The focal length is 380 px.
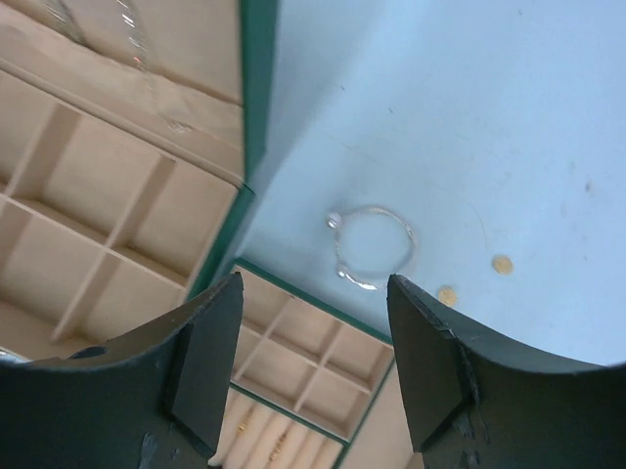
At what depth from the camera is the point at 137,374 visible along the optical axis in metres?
0.062

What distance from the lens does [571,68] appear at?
329mm

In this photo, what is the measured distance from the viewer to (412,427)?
0.109 m

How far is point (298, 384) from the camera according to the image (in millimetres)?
305

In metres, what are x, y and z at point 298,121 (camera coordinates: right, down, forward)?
(-0.012, -0.085, 0.318)

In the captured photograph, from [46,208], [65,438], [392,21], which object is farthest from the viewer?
[392,21]

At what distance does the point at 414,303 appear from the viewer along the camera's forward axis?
0.353ft

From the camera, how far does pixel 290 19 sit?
1.048 ft

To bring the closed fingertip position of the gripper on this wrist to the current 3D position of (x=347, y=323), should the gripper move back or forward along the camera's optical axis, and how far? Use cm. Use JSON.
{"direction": "forward", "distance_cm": 14.5}

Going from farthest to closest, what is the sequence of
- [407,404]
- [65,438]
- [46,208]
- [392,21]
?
[392,21] > [46,208] > [407,404] > [65,438]

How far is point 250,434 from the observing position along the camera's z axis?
0.957 feet

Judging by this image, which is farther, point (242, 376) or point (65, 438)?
point (242, 376)

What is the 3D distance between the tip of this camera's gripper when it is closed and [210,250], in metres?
0.133

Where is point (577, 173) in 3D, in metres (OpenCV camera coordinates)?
(0.229, -0.043, 0.327)

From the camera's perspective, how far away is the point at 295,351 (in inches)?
11.78

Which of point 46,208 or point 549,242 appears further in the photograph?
point 549,242

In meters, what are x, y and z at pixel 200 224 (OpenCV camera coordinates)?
(-0.091, 0.000, 0.306)

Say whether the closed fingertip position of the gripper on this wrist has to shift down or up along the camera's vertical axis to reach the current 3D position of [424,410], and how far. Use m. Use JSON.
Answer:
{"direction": "down", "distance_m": 0.032}

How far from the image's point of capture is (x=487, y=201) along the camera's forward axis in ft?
1.060

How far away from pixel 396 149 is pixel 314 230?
96 millimetres

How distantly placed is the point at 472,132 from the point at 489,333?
0.906 feet

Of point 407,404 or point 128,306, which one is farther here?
point 128,306

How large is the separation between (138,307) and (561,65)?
0.409 m

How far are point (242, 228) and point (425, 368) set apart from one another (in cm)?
23.7

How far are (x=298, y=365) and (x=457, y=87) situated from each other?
26.7cm

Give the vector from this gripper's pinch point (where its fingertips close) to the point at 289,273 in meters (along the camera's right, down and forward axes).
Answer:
(-0.019, 0.023, 0.165)

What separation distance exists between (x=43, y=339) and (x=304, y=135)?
10.00 inches
